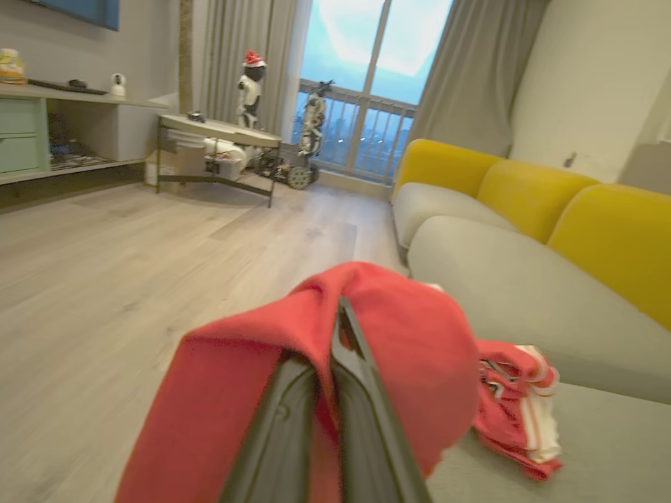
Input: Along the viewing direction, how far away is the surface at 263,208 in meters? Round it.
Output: 2.4 meters
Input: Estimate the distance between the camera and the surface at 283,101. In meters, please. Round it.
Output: 3.5 meters
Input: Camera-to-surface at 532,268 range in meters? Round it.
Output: 1.1 meters
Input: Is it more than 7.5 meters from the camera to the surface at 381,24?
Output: no
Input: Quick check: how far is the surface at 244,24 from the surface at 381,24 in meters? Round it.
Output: 1.3 meters
